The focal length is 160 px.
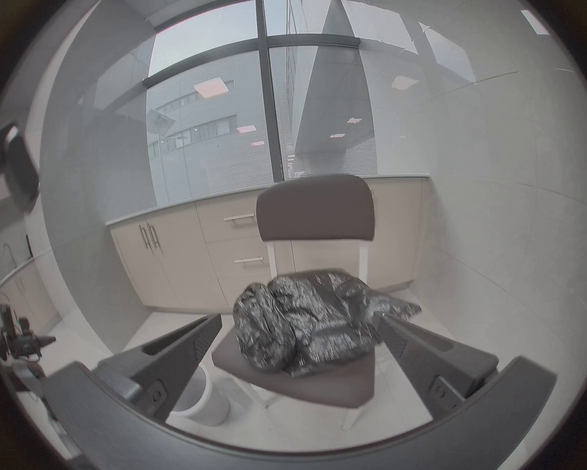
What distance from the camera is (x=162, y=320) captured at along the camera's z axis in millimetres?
935

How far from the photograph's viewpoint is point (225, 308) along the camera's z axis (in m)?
0.934

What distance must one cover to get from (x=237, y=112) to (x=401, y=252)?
4.952 ft

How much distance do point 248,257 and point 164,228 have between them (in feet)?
1.680

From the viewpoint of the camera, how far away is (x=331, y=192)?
443mm

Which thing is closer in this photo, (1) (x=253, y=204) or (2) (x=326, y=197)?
(2) (x=326, y=197)

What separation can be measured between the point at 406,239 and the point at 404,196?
0.235 m

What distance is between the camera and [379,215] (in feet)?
2.376

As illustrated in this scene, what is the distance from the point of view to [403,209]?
0.714 meters

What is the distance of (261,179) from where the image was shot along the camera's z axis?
3.983 ft

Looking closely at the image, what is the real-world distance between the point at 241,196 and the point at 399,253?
34.67 inches

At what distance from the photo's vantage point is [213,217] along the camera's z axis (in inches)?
29.01

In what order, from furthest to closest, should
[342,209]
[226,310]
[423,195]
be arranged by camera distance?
[226,310]
[423,195]
[342,209]

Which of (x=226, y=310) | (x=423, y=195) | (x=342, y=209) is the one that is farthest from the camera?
(x=226, y=310)

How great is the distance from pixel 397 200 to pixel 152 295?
167.7 centimetres

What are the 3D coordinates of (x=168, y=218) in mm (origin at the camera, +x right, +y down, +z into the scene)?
(-677, -90, 731)

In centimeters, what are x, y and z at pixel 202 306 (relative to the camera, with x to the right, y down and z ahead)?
(-61.0, 48.0, 93.3)

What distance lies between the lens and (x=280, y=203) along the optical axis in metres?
0.510

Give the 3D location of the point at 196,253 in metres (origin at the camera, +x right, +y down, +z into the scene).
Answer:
(-0.532, 0.100, 0.798)

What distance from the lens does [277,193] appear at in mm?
508

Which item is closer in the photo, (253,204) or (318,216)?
(318,216)

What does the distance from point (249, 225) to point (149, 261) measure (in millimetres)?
748

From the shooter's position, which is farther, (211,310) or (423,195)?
(211,310)
